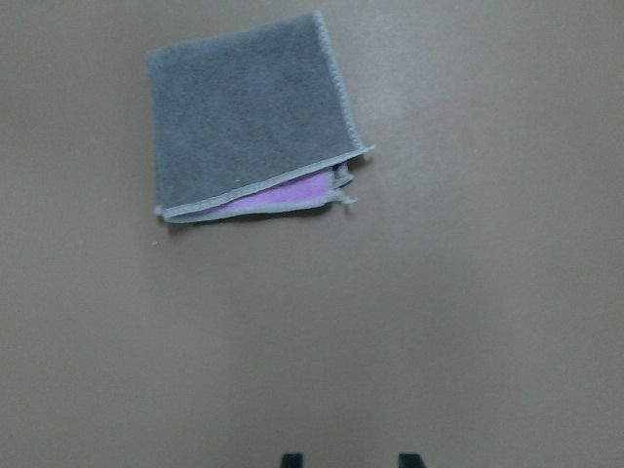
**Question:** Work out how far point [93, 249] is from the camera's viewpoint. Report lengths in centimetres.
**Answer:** 28.8 centimetres

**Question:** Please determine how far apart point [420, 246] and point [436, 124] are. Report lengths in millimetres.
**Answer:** 79 millimetres

